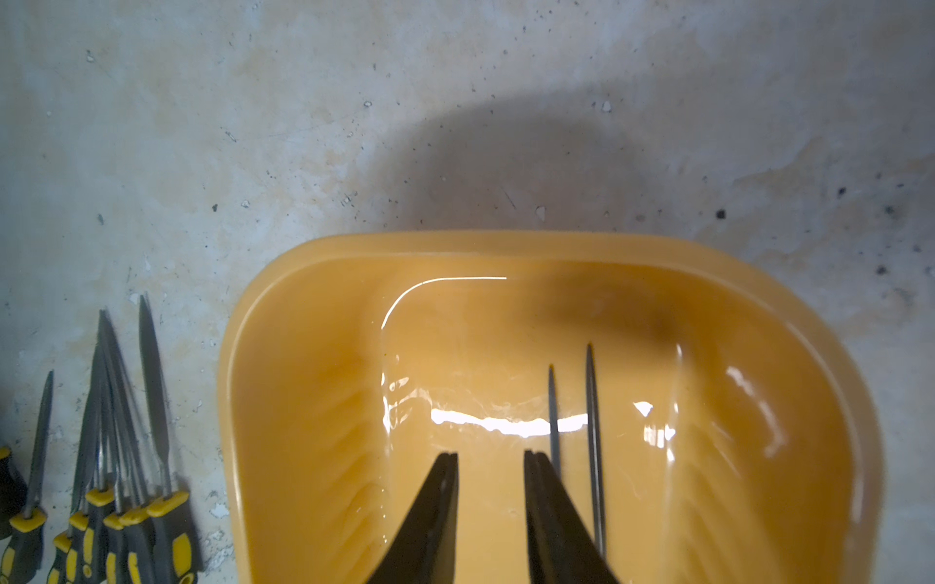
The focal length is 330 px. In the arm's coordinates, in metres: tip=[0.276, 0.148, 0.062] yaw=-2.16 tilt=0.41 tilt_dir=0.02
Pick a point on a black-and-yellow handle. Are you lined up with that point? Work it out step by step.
Black-and-yellow handle: pixel (177, 556)
Where the gripper would land: (512, 392)
Gap right in the picture ≈ -0.202 m
Gap up in the picture ≈ -0.116 m
Picture right, in the arm's axes = (cos(yaw), sin(yaw)) = (cos(-2.16), sin(-2.16)) = (-0.556, -0.831)
Picture up, in the arm's axes = (-sin(yaw), cos(yaw)) = (0.831, -0.556)
Move = gap right × picture right + gap up × picture up = -0.202 × (-0.556, -0.831) + (-0.116) × (0.831, -0.556) = (0.016, 0.232) m
Target = tip + move = (0.276, 0.148) + (0.016, 0.232) = (0.292, 0.380) m
Distance to move = √(0.016² + 0.232²) = 0.233 m
Lined up (within 0.02 m)? 0.233 ≥ 0.02, so no
